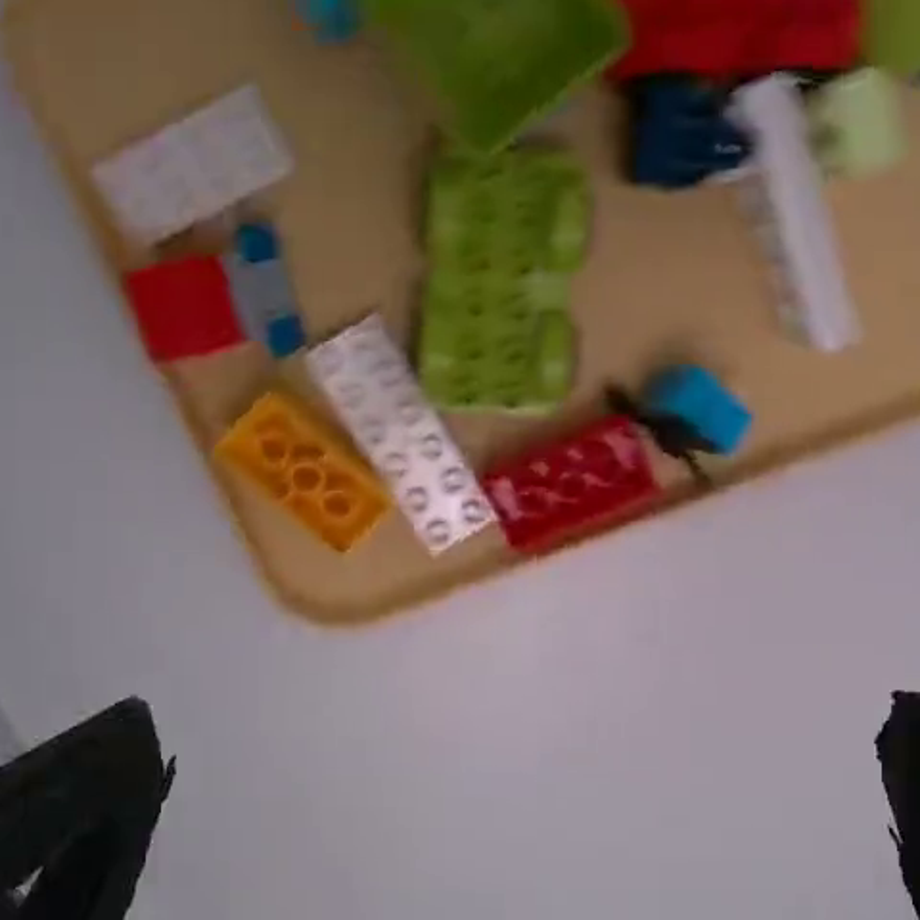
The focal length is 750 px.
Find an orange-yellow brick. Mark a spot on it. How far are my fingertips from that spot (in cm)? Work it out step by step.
Where the fingertips would meet: at (526, 739), depth ≈ 9.5 cm
Orange-yellow brick: at (273, 445), depth ≈ 28.4 cm
Ahead = object depth − fingertip depth = 28.4 − 9.5 = 18.9 cm
Right of the fingertips ≈ -9.5 cm
Down from the fingertips ≈ -4.3 cm
Total distance = √(ahead² + right² + down²) = √(18.9² + (-9.5)² + (-4.3)²) = 21.6 cm
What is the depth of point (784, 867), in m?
0.396
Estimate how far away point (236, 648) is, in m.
0.328
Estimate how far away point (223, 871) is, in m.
0.357
